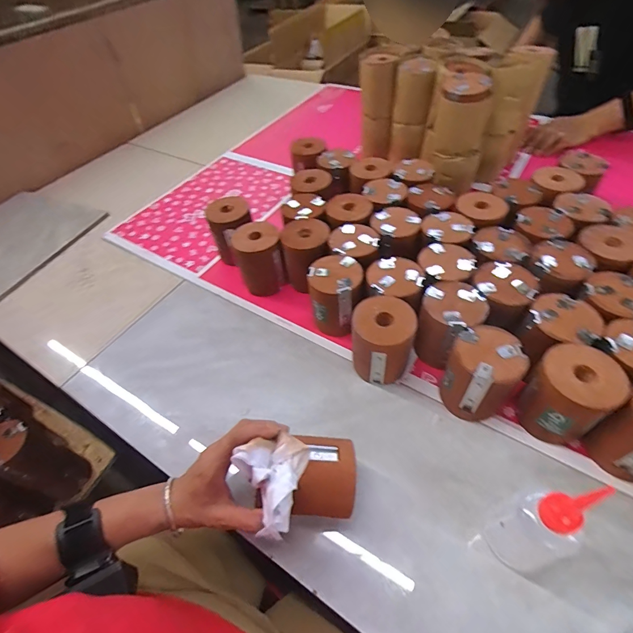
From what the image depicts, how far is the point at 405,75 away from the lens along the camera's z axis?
29.14 inches

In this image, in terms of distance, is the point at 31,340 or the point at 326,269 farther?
the point at 31,340

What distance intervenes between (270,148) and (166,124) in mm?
425

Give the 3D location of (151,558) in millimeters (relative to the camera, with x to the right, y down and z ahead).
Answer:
(-194, 284, 419)

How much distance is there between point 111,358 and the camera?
1.910 feet

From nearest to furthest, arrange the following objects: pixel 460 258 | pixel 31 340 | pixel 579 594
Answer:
pixel 579 594, pixel 460 258, pixel 31 340

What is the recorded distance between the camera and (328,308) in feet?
1.737

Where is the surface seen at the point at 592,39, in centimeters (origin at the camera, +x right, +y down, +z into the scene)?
(72.1, -72.3, 93.5)

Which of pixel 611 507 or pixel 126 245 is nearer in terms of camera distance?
pixel 611 507

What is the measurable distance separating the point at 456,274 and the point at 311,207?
0.282m

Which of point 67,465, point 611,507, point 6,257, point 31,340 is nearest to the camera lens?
point 611,507

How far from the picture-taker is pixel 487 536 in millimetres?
385

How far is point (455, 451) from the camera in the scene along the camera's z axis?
441mm

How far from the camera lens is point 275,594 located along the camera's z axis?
1.588ft

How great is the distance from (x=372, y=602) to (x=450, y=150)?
27.80 inches

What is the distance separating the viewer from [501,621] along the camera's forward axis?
0.343 meters

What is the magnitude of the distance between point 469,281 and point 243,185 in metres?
0.630

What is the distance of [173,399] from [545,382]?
47.9cm

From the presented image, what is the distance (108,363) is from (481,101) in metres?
0.762

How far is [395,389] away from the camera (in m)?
0.500

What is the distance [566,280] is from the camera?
1.552 ft

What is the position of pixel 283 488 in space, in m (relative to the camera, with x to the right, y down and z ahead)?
(-0.028, 0.145, 0.302)

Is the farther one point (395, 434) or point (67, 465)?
point (67, 465)
